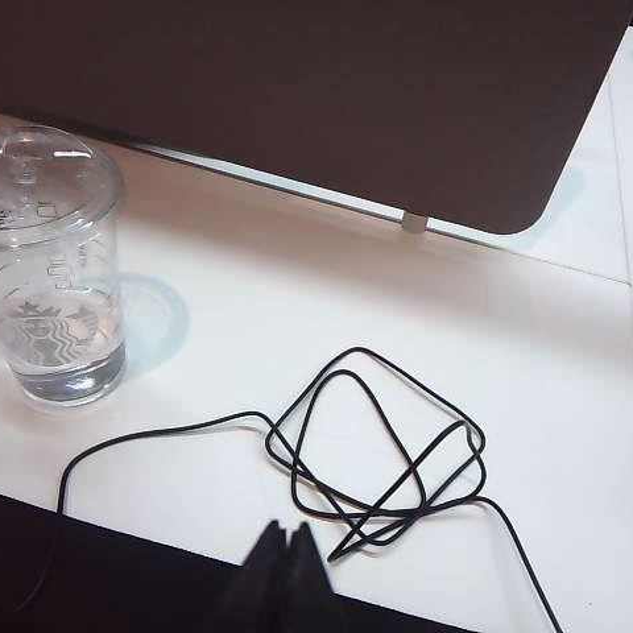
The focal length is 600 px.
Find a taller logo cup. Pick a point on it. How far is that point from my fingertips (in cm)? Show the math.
Where the fingertips would meet: pixel (291, 548), depth ≈ 9.6 cm
Taller logo cup: pixel (44, 264), depth ≈ 28.8 cm
Ahead = object depth - fingertip depth = 28.8 - 9.6 = 19.2 cm
Right of the fingertips ≈ -13.6 cm
Down from the fingertips ≈ -6.1 cm
Distance = sqrt(ahead^2 + right^2 + down^2) = sqrt(19.2^2 + (-13.6)^2 + (-6.1)^2) = 24.3 cm
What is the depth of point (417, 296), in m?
0.492
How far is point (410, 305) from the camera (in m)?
0.484
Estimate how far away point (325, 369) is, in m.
0.421
